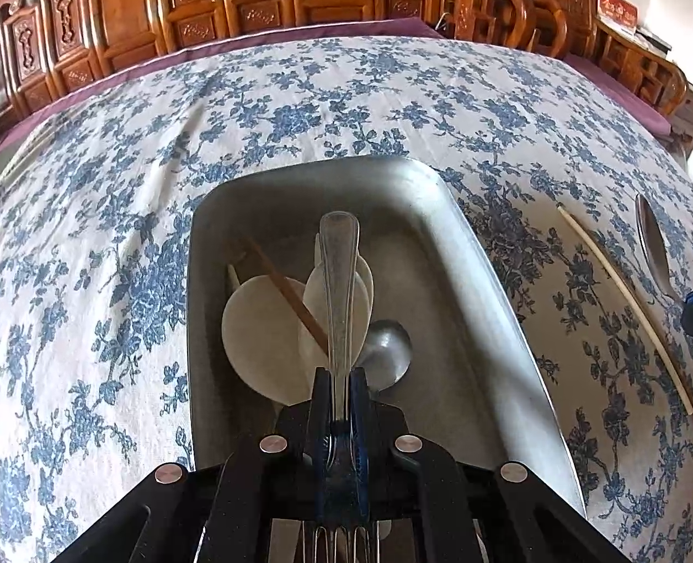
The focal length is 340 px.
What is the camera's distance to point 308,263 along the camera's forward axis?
7.43 inches

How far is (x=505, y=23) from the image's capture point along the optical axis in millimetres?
569

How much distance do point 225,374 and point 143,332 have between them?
0.07 metres

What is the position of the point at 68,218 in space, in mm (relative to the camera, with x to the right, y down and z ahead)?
(-249, -60, 226)

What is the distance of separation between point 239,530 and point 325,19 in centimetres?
122.5

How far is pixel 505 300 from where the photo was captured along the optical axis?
12.0cm

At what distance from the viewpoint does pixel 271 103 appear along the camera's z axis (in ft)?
1.01

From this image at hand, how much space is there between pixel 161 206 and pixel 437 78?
33.9 cm

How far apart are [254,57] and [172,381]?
0.46 m

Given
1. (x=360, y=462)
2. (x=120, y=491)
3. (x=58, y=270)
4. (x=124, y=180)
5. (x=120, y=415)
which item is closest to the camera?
(x=360, y=462)

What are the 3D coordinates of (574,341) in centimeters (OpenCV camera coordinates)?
(13.5, 3.4, 16.6)

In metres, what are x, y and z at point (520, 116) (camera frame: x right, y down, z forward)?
(0.194, -0.186, 0.311)

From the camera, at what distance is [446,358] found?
161mm

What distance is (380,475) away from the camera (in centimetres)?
7.1

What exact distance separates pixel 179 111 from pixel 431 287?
13.01 inches

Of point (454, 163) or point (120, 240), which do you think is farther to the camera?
point (454, 163)

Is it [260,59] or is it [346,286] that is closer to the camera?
[346,286]

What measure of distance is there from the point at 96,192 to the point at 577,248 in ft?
1.32

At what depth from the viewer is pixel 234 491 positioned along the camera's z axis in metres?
0.06

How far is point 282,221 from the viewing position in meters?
0.18

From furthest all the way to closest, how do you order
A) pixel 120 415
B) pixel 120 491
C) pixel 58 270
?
pixel 58 270 > pixel 120 415 > pixel 120 491

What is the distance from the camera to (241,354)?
0.425ft
